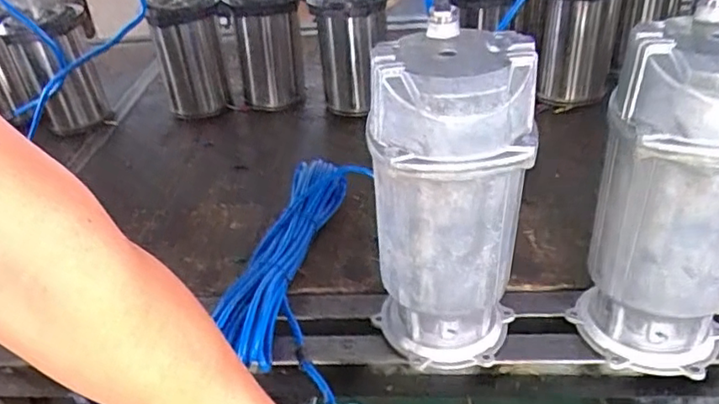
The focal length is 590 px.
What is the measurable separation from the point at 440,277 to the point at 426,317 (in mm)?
73

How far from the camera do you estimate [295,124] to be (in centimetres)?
109.2

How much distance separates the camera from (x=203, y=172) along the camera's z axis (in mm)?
949

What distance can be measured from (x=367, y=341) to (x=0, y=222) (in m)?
0.41

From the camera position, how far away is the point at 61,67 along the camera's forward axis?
3.510 ft

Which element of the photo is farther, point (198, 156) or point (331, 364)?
point (198, 156)

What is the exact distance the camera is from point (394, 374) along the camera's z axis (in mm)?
594

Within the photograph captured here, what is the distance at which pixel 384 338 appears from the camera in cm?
60.8

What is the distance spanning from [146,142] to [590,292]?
774mm

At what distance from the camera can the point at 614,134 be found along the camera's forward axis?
48.9cm

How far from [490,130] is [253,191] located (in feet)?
1.74

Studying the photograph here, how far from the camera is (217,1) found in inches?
41.94

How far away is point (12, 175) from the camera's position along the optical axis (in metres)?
0.26

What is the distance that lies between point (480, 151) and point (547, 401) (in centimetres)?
31.7

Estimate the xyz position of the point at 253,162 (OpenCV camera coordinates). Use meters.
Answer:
(-0.179, -0.066, 0.996)

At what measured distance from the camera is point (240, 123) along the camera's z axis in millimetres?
1115

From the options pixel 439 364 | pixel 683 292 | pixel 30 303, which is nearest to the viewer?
pixel 30 303

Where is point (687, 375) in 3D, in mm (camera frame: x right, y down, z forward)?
(296, 158, 553)

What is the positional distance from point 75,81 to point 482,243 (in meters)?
0.97

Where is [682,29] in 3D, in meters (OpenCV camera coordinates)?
(0.247, -0.132, 0.476)

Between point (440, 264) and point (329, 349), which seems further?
point (329, 349)

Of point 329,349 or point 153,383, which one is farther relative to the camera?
point 329,349

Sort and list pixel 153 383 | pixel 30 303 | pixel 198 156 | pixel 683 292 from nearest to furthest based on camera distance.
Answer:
pixel 30 303 → pixel 153 383 → pixel 683 292 → pixel 198 156
